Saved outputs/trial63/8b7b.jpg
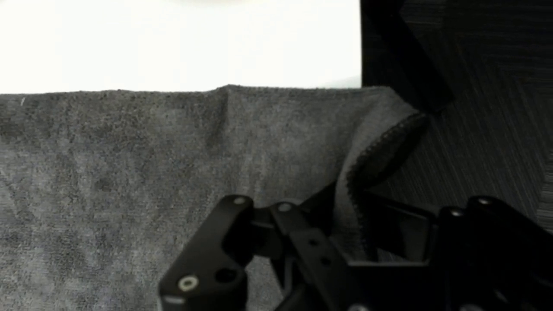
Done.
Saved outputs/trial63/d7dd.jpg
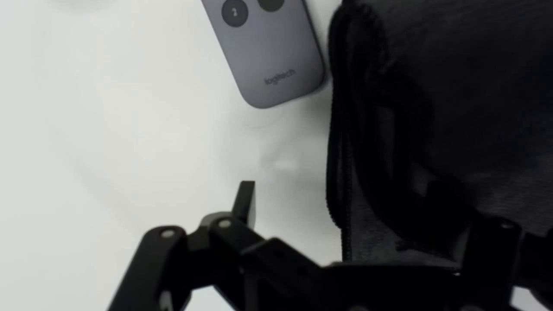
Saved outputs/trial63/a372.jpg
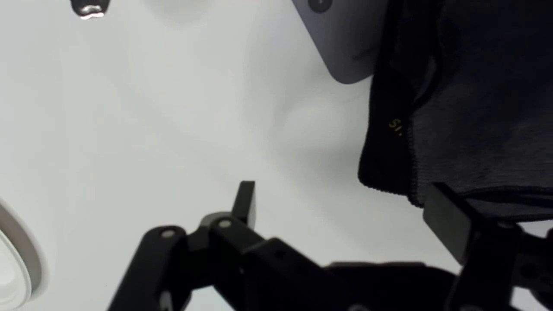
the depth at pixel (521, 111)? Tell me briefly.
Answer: 0.182 meters, roughly.
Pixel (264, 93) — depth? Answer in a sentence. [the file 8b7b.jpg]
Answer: I'd estimate 0.181 meters.
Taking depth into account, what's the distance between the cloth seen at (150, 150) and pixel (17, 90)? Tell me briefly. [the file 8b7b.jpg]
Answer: Just about 0.112 meters.
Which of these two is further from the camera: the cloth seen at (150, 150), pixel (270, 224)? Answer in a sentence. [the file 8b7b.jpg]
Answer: The cloth seen at (150, 150) is further away.
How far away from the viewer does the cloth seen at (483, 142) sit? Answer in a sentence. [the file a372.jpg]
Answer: The camera is 0.193 meters from the cloth seen at (483, 142).
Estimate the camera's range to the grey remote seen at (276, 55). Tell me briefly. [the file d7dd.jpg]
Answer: 0.164 meters from the camera.
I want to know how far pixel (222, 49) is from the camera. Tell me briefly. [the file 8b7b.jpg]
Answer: Roughly 0.187 meters from the viewpoint.
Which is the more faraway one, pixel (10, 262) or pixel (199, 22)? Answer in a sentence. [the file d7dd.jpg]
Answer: Pixel (10, 262) is deeper.
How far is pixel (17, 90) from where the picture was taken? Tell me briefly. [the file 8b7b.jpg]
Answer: Depth: 0.216 meters.
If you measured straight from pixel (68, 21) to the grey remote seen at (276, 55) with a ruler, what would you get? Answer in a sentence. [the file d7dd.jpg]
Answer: It comes to 0.117 meters.
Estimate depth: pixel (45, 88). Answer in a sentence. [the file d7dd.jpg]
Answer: That's 0.191 meters.
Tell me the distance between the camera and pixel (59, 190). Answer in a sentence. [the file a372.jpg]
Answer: It's roughly 0.300 meters from the lens.
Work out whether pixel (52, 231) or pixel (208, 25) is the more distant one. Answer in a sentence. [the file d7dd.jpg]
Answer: The more distant is pixel (52, 231).
